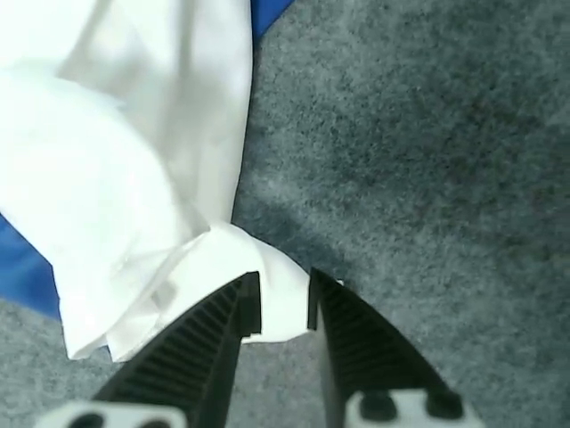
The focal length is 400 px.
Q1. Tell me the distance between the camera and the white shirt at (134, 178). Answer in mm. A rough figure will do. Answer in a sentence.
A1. Seen from the camera, the white shirt at (134, 178) lies at a depth of 119 millimetres.

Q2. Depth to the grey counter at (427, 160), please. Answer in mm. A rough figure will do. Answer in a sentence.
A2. From the lens, the grey counter at (427, 160) is about 172 millimetres away.

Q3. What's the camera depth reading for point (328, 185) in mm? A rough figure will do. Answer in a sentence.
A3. As far as I can tell, point (328, 185) is 177 millimetres from the camera.

